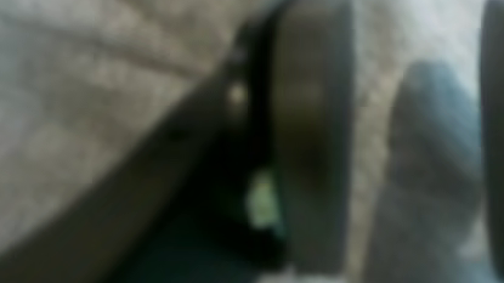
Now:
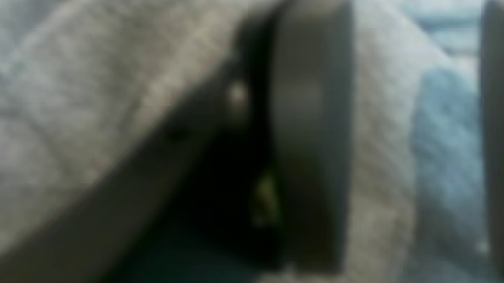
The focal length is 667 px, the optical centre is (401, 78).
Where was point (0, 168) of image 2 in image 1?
hidden
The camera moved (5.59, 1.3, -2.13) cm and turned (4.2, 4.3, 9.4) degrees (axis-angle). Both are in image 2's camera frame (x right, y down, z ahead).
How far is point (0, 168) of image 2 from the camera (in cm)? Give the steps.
Same point in image 1: hidden, so can't triangulate
Estimated depth ≈ 20.9 cm
